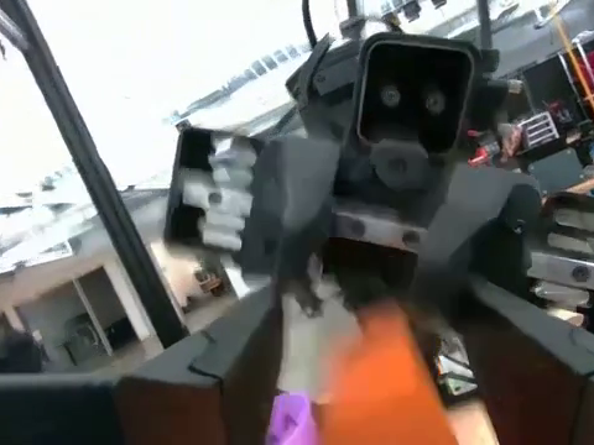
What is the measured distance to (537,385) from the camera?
65 millimetres

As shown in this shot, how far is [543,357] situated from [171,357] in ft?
0.20

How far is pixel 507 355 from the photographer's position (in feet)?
0.24

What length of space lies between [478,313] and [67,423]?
0.256 feet

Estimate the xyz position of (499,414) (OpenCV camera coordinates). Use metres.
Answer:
(0.042, 0.040, 0.078)

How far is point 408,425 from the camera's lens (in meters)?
0.07

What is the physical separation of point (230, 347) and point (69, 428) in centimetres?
3.3

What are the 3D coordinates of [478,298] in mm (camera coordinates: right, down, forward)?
(41, 17, 87)

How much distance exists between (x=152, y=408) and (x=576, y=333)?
2.69 inches

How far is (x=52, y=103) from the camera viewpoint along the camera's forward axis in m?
0.66

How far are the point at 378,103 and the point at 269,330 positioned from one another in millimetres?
120

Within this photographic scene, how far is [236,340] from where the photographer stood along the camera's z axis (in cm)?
7.1

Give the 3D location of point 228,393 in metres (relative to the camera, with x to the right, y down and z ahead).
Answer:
(-0.011, 0.027, 0.064)

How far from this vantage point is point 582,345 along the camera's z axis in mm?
62

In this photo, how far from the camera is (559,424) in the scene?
6.0 centimetres

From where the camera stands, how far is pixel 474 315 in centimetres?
8.8

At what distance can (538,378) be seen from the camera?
0.212 ft

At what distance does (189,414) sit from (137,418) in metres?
0.01
